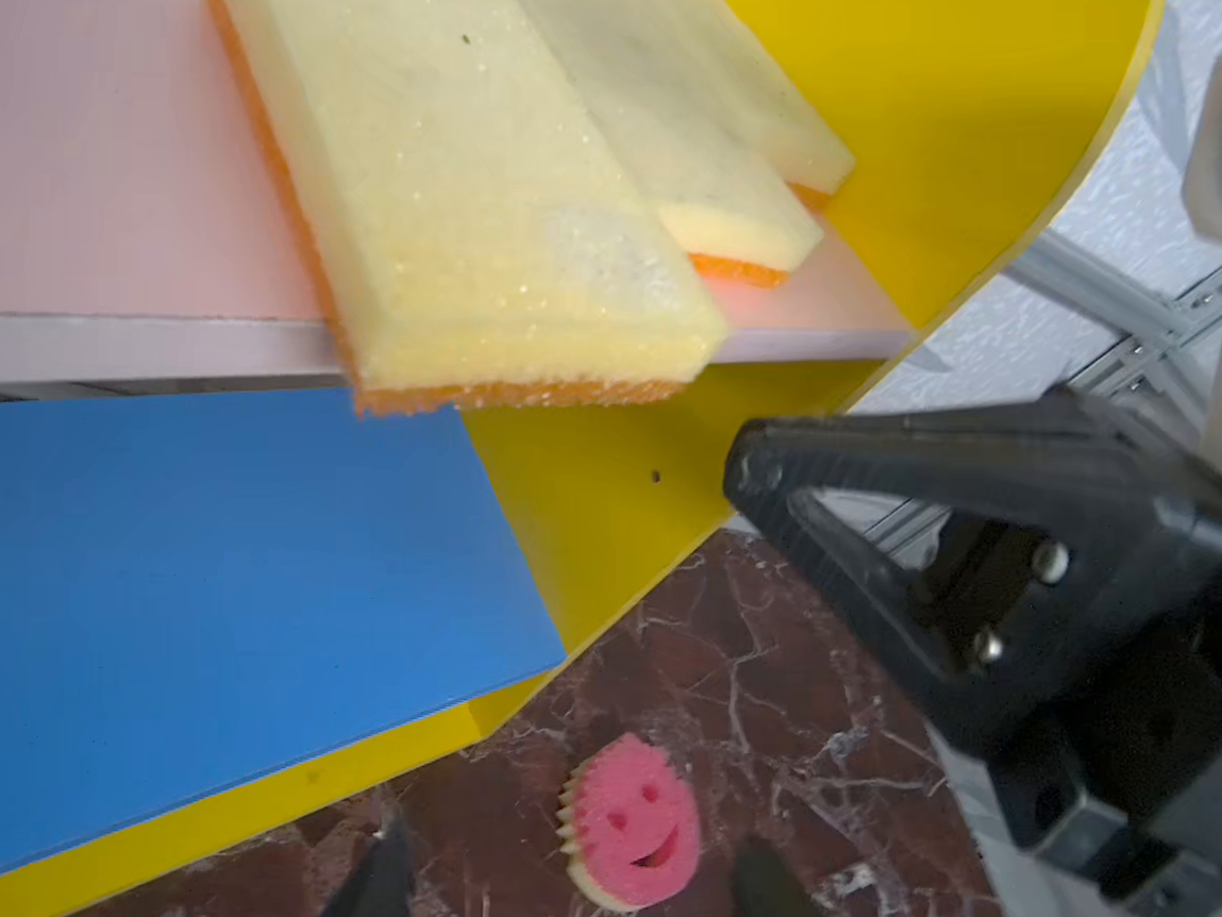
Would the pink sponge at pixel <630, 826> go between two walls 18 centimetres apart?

yes

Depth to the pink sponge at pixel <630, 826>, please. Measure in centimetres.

Roughly 50.5 centimetres from the viewpoint.

